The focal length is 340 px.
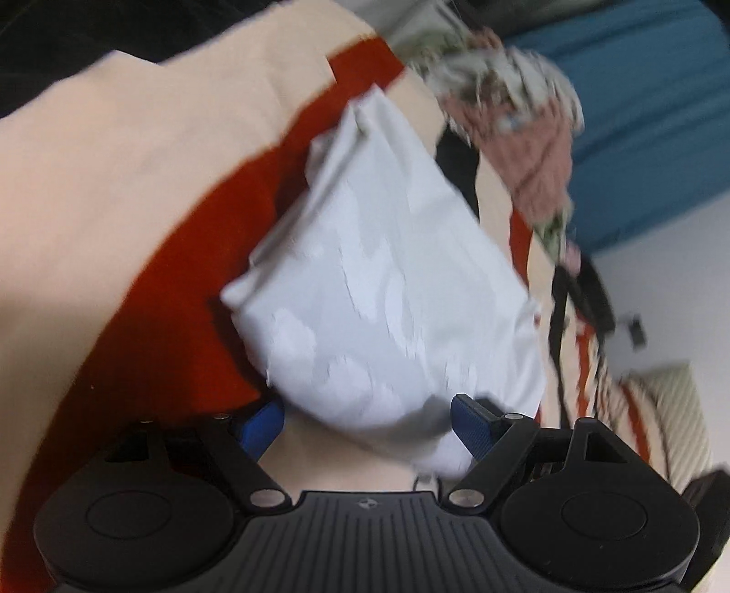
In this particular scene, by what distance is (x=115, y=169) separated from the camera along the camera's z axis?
10.7cm

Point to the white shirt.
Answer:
(378,310)

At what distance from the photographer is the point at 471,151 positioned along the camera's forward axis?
531mm

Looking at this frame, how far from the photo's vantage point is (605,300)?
5.296 ft

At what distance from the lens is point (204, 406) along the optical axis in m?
0.116

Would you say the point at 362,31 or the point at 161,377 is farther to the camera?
the point at 362,31

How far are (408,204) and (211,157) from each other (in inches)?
4.81

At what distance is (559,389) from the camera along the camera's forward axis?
0.554 m

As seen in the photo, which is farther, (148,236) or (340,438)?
(340,438)

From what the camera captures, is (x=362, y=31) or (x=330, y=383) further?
(x=362, y=31)

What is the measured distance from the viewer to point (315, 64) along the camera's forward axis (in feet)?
0.874

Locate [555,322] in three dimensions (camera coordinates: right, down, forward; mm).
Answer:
(395, 8, 638)

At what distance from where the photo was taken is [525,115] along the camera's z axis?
94.5cm

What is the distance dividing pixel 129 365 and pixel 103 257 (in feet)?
0.140

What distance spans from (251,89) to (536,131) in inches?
43.05

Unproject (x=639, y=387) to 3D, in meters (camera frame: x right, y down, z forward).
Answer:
(1.234, 0.316, 1.159)

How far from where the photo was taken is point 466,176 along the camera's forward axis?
0.479 metres

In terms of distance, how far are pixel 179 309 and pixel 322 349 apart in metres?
0.059
